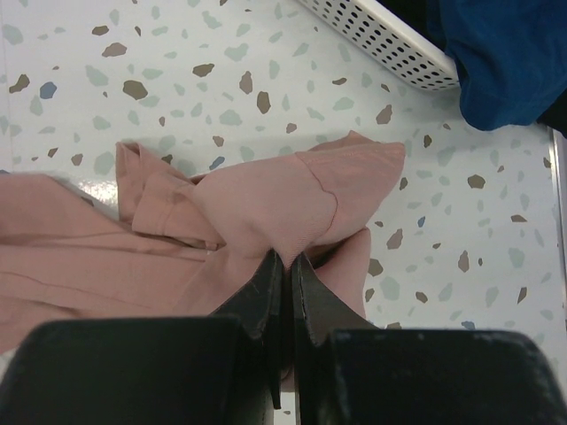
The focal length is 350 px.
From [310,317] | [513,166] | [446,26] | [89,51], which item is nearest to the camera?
[310,317]

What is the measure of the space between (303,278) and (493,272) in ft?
1.017

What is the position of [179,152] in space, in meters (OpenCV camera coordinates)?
(-0.098, -0.057, 0.306)

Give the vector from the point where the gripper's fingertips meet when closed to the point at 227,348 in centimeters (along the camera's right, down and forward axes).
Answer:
(-0.5, -0.4, -11.3)

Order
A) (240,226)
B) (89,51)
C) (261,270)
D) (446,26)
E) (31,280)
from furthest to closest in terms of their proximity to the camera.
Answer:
(89,51) > (31,280) > (446,26) > (240,226) > (261,270)

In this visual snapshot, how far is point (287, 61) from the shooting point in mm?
321

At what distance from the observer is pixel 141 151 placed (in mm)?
285

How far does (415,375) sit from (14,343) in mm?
342

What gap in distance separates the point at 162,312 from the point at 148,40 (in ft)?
0.772

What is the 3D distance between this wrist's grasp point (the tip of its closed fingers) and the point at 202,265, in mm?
119

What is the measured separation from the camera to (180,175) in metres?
0.289

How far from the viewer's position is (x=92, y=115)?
0.297m

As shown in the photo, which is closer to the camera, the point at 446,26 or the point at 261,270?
the point at 261,270

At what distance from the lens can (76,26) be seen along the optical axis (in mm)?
297

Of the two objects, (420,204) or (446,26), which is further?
(420,204)

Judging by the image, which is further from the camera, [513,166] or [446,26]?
[513,166]

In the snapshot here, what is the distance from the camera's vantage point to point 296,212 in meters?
0.147

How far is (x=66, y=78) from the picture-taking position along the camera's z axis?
295 millimetres

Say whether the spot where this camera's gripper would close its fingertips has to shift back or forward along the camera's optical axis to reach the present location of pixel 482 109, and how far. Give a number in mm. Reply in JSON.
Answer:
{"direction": "forward", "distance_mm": 90}

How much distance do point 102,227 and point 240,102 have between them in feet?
0.519

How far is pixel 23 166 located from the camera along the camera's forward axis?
289mm

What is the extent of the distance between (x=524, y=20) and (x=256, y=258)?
0.250m

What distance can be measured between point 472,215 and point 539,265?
0.090m

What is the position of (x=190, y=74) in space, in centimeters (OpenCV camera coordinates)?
(-9.0, -12.8, 30.9)

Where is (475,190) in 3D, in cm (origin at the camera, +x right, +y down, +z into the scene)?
(18.4, -2.7, 34.4)

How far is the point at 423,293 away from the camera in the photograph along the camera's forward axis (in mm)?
334

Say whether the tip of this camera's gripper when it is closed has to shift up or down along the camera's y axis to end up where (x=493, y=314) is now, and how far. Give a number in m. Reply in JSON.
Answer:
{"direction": "down", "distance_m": 0.079}
